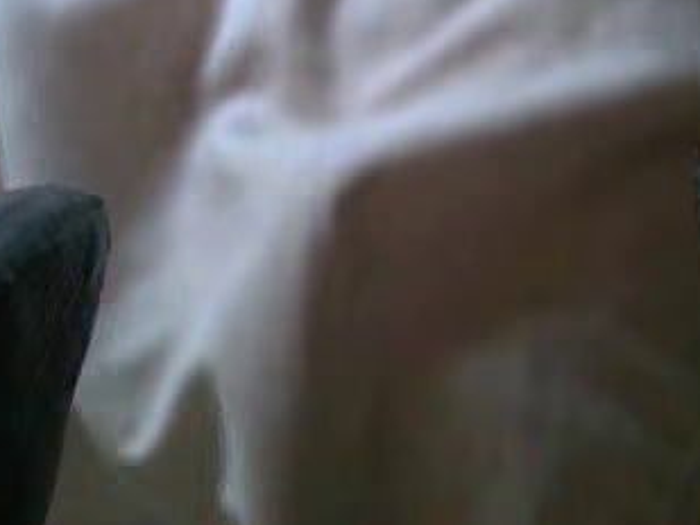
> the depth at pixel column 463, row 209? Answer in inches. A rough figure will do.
6 in
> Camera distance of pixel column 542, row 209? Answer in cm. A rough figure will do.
14 cm
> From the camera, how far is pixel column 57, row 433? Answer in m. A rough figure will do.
0.09 m
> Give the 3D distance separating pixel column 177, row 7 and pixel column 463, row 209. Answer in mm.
75 mm
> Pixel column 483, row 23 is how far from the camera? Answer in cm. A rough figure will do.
15 cm
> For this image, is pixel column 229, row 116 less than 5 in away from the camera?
No
